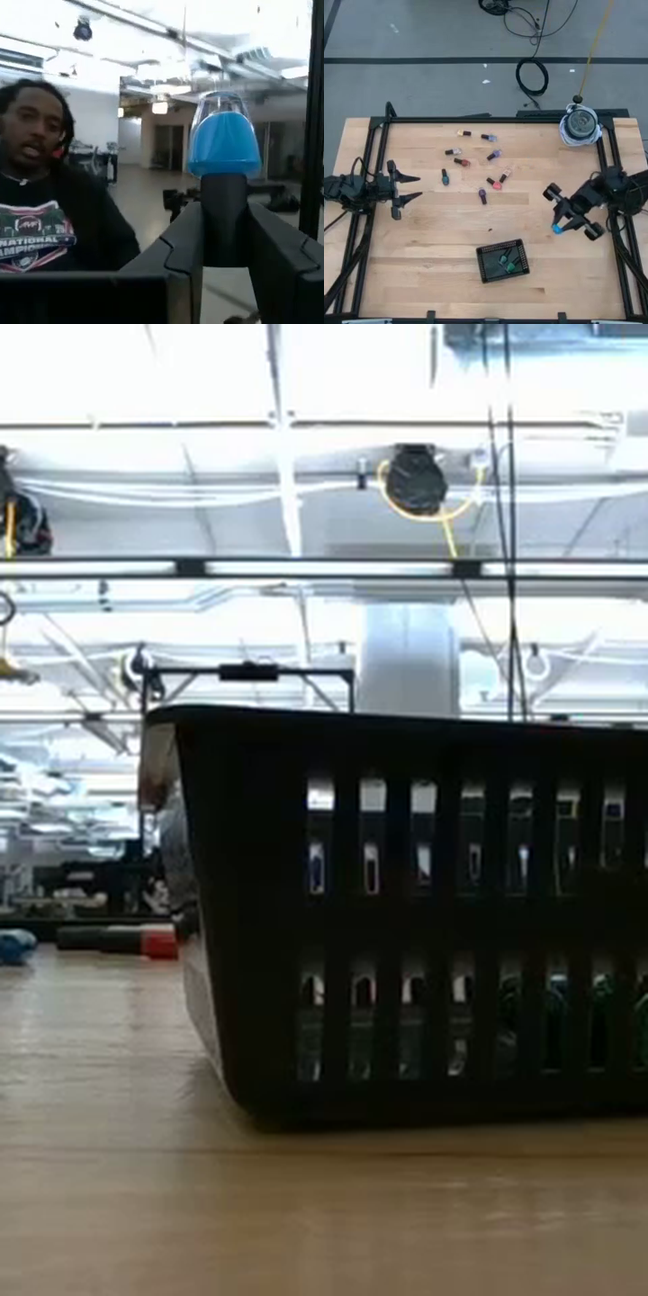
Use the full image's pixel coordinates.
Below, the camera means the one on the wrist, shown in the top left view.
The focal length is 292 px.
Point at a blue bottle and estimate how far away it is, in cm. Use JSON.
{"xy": [224, 136], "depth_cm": 9.4}
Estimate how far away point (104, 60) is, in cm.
510.2
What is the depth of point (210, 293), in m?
2.485
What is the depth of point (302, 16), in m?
3.831
